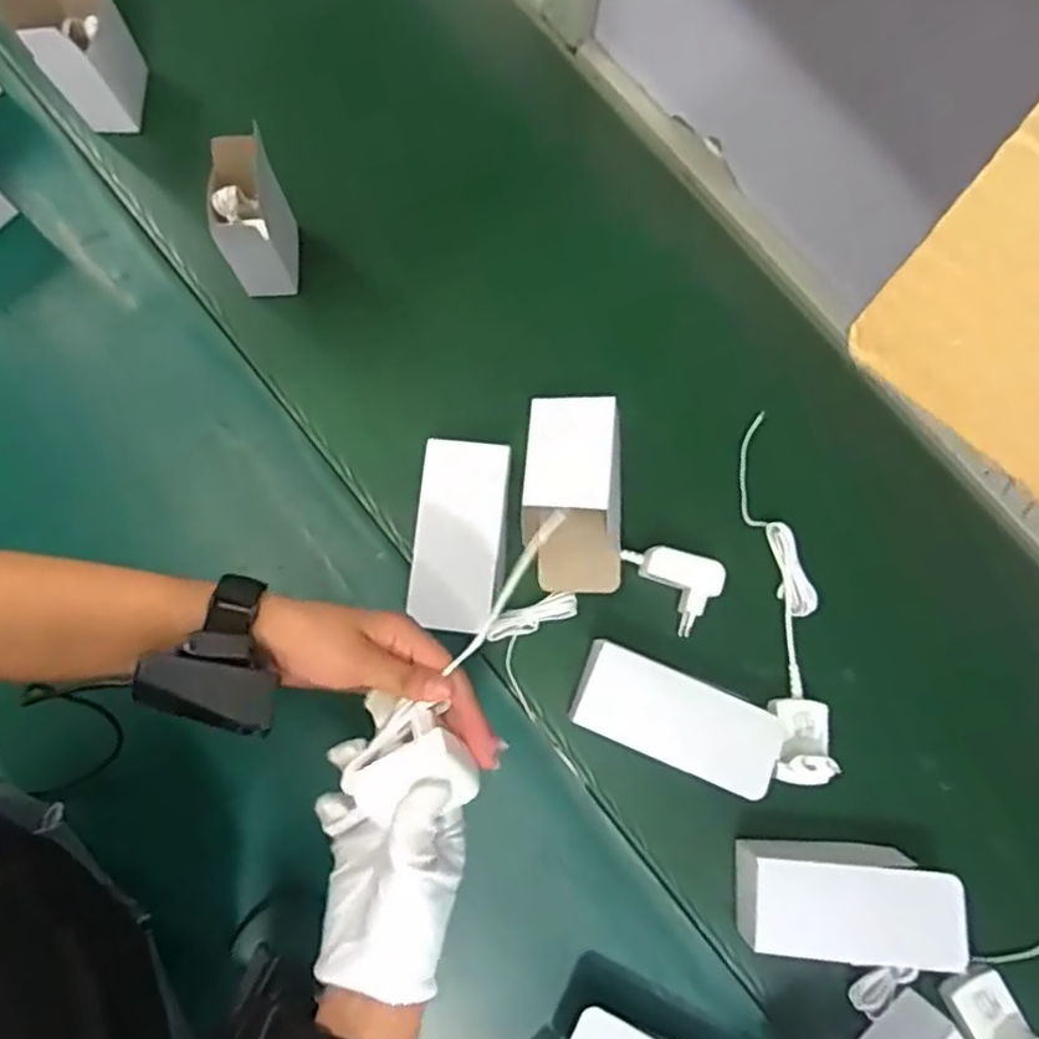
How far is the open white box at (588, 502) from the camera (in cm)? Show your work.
Opposite edges: (574, 397), (574, 594)
Physical size ≈ 15.4 cm
Apparent size = 594 − 397 = 197 px
Focal length ≈ 750 px
Distance = focal length × physical size ÷ apparent size = 750 × 15.4 ÷ 197 = 58.6 cm
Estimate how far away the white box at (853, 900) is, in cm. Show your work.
Opposite edges: (735, 897), (967, 914)
Physical size ≈ 16.7 cm
Apparent size = √((967 − 735)² + (914 − 897)²) = 233 px
Distance = focal length × physical size ÷ apparent size = 750 × 16.7 ÷ 233 = 53.8 cm
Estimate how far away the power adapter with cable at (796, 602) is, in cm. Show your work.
Opposite edges: (758, 411), (813, 787)
Physical size ≈ 29.2 cm
Apparent size = √((813 − 758)² + (787 − 411)²) = 380 px
Distance = focal length × physical size ÷ apparent size = 750 × 29.2 ÷ 380 = 57.6 cm
